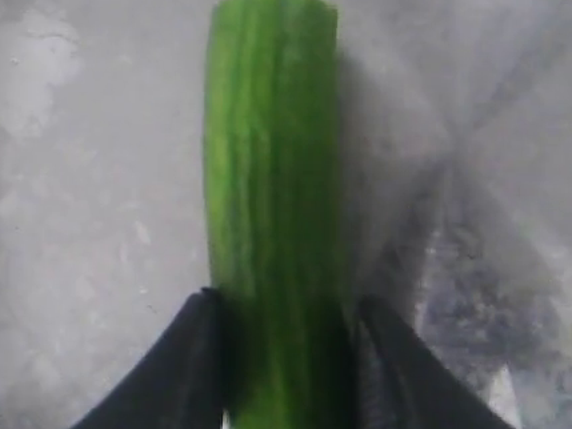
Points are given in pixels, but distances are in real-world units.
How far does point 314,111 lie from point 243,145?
14 millimetres

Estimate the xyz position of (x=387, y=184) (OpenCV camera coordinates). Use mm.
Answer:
(21, -6, 136)

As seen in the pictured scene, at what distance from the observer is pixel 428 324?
136 millimetres

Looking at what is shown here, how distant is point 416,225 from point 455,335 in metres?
0.02

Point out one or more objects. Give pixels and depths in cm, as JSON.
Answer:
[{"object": "slender green vegetable", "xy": [271, 225], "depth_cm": 10.9}]

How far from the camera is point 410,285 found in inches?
5.39

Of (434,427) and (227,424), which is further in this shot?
(227,424)

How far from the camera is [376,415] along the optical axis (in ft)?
0.31

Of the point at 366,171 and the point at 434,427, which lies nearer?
the point at 434,427

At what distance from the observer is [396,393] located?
0.09 metres

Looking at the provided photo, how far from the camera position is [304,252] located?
0.11 metres

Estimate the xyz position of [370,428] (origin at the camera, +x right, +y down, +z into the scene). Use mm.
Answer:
(12, 32, 101)

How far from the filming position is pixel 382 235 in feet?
0.45

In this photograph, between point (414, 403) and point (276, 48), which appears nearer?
point (414, 403)

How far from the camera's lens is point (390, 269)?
0.14 meters

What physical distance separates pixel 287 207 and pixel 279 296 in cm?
1.5

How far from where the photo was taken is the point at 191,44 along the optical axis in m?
0.14
